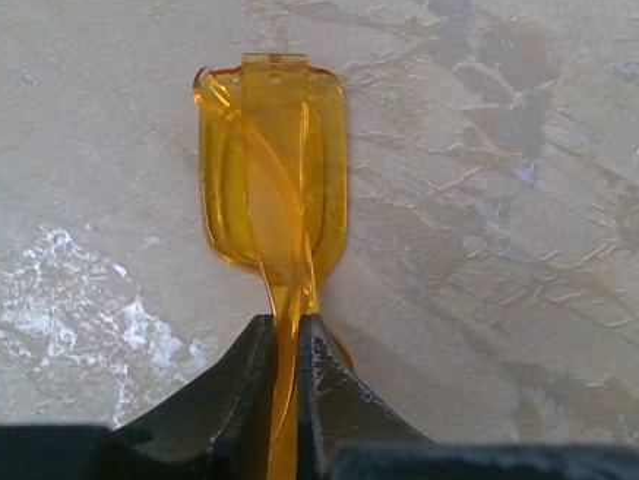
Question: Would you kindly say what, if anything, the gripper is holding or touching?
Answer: The gripper's dark jaws are holding a folded pair of translucent amber plastic sunglasses.

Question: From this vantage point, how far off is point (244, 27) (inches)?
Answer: About 7.3 inches

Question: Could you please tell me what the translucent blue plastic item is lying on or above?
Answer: A beige surface, but the item is amber, not blue.

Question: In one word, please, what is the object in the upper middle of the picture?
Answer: Sunglasses

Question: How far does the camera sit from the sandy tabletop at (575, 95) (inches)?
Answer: About 7.6 inches

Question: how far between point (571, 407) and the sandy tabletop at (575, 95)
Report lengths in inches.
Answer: About 4.1 inches

